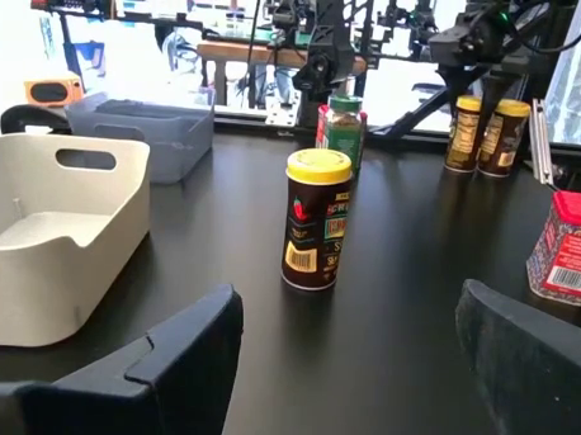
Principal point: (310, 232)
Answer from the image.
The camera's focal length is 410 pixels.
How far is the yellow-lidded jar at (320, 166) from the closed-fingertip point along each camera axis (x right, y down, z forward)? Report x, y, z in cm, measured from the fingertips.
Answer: (-0.3, -6.9, 20.4)
